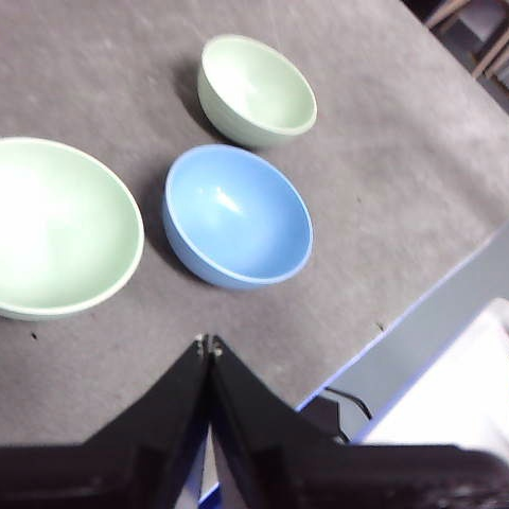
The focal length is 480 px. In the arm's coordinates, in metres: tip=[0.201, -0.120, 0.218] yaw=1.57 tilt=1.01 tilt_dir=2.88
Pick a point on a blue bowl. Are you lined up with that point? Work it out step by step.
Blue bowl: pixel (238, 216)
Going straight down, the gripper lands at: (78, 484)
Gap right in the image ~ 0.115 m
Gap up in the image ~ 0.239 m
Image right, in the arm's axes = (cos(yaw), sin(yaw)) = (cos(1.57), sin(1.57)) = (0.001, 1.000)
Image up, in the arm's axes = (-sin(yaw), cos(yaw)) = (-1.000, 0.001)
Move = gap right * image right + gap up * image up = 0.115 * (0.001, 1.000) + 0.239 * (-1.000, 0.001) = (-0.239, 0.115) m
Goal = tip + move = (0.201, -0.120) + (-0.239, 0.115) = (-0.038, -0.005) m
Distance to move = sqrt((-0.239)**2 + 0.115**2) = 0.265 m
Lined up (within 0.02 m)? 0.265 >= 0.02, so no
